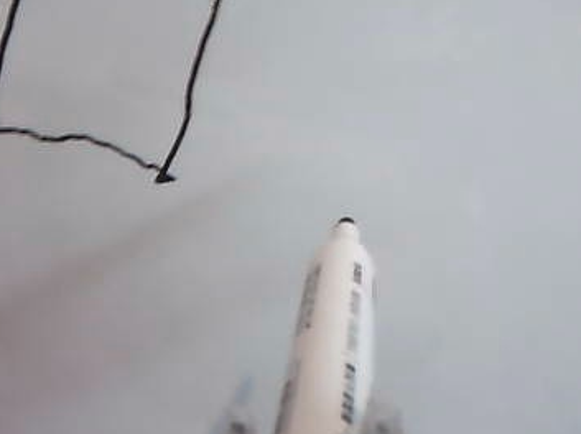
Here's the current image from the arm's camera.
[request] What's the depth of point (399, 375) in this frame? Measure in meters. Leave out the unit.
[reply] 0.336
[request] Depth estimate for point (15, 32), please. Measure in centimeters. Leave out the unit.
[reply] 31.1
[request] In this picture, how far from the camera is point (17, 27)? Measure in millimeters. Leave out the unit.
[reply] 310
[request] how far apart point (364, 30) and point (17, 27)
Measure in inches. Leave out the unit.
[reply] 5.5
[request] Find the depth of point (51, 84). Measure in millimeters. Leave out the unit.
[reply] 317
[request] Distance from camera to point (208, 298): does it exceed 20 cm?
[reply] yes
